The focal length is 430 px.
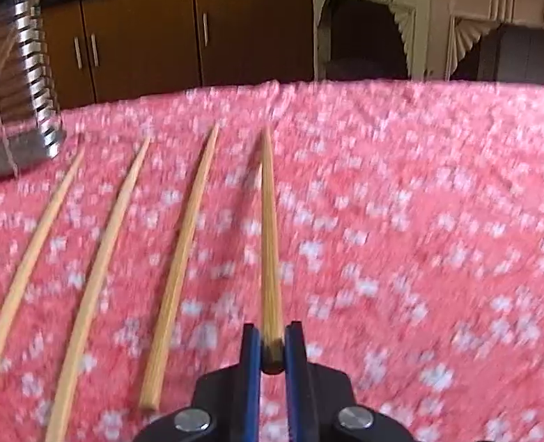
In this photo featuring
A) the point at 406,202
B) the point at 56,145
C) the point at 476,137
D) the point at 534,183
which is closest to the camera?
the point at 406,202

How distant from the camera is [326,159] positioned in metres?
0.30

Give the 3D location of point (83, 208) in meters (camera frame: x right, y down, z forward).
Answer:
(-0.119, -0.008, 0.254)

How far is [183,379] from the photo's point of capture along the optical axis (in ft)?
0.50

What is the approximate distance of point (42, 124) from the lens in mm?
298

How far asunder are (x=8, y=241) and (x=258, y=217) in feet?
0.51

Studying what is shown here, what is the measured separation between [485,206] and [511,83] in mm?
1551

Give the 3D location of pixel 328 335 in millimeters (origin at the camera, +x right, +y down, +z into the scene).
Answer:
(23, 46, 169)

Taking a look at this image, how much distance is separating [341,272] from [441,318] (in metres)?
0.05

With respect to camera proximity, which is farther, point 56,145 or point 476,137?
point 476,137

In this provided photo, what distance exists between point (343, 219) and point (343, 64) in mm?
1092

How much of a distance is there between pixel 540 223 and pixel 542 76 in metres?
1.44

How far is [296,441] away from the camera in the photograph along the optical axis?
0.07m

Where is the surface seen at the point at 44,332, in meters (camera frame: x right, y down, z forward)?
(-0.102, 0.049, 0.168)

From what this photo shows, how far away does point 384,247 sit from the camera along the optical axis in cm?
21.5

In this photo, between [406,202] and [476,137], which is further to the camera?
[476,137]

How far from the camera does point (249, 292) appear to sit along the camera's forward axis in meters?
0.19

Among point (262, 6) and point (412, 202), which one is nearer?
point (412, 202)

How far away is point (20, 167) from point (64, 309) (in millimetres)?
177

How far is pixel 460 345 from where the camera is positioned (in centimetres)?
16.0

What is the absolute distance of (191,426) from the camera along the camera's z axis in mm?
74

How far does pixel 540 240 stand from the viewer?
0.21m

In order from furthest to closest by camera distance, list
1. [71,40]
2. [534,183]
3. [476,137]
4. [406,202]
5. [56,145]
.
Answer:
[71,40], [476,137], [56,145], [534,183], [406,202]
